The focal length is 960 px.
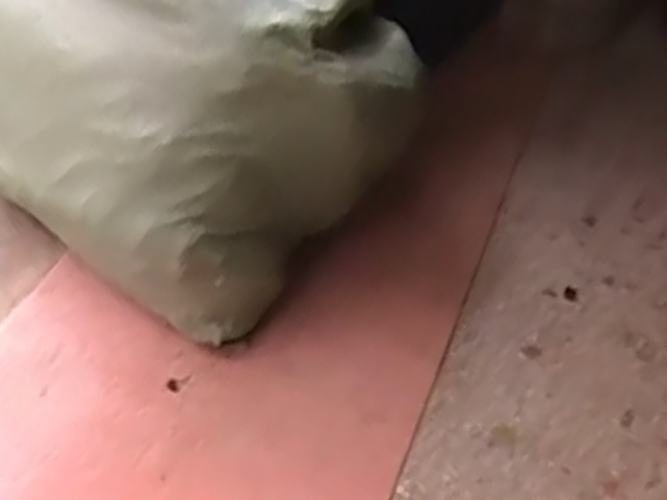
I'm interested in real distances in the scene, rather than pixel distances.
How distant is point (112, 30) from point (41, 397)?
0.430 m

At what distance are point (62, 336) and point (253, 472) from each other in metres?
0.281

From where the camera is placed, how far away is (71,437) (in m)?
1.078

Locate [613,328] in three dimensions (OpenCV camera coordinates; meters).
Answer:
(0.425, 0.120, 1.450)

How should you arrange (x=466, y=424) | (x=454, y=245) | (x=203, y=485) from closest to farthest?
(x=203, y=485)
(x=466, y=424)
(x=454, y=245)

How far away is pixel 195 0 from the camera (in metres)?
1.118

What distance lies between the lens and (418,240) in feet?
4.296

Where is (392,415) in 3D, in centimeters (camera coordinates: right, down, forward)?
(7.4, 20.8, 120.4)

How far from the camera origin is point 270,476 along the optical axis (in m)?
1.088

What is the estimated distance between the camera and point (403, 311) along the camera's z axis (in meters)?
1.307

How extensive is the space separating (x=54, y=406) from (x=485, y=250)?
2.109ft

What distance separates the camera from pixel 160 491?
1042 mm

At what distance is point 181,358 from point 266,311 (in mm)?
120

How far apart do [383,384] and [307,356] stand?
0.104 m

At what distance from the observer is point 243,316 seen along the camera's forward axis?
1.189 metres

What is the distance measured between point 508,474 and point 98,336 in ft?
1.732

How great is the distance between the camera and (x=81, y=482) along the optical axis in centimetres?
102.9

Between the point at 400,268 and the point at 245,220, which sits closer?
the point at 245,220

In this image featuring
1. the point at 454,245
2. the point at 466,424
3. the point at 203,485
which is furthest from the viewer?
the point at 454,245

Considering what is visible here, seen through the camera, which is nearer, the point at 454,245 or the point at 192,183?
the point at 192,183

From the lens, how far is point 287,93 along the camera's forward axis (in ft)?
3.590

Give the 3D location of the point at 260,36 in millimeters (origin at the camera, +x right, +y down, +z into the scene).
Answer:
(-82, -240, 1079)
